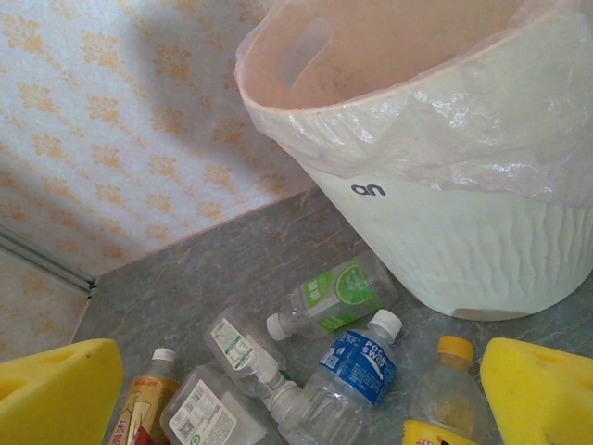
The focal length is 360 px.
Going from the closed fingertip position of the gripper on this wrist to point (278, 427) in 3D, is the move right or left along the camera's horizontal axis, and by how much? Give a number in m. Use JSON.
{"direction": "left", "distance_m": 0.023}

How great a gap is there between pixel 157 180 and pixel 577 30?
0.63 m

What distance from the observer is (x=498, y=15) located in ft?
1.09

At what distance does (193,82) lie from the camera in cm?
50.9

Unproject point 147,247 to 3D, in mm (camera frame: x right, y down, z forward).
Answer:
(-334, 60, 790)

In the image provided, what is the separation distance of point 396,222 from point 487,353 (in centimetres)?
16.4

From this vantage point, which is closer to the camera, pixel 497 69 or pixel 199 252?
pixel 497 69

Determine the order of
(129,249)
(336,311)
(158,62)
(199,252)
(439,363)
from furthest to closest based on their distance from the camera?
(129,249)
(199,252)
(158,62)
(336,311)
(439,363)

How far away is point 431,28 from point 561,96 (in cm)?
26.9

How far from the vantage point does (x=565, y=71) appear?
0.14 meters

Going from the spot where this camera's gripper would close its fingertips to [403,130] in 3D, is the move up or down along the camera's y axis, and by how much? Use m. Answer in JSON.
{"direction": "up", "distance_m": 0.076}

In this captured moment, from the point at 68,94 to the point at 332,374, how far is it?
0.53m

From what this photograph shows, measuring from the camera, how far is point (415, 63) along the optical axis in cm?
39.3

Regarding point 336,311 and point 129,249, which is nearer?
point 336,311

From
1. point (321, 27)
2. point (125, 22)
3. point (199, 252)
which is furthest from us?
point (199, 252)

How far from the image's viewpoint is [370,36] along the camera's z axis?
371mm

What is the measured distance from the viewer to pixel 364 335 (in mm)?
366

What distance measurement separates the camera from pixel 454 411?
0.28 meters

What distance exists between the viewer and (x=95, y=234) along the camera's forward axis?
76.4 cm

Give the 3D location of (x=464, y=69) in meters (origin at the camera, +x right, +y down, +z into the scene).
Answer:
(0.066, -0.060, 0.143)

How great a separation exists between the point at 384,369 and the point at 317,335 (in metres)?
0.11

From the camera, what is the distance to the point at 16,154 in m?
0.61

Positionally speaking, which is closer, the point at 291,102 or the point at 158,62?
the point at 291,102

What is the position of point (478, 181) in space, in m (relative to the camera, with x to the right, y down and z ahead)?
(0.086, -0.019, 0.175)

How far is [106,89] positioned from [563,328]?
626mm

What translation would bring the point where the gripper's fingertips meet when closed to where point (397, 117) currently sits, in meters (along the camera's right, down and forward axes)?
(0.043, -0.081, 0.070)

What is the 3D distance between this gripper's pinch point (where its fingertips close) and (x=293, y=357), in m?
0.38
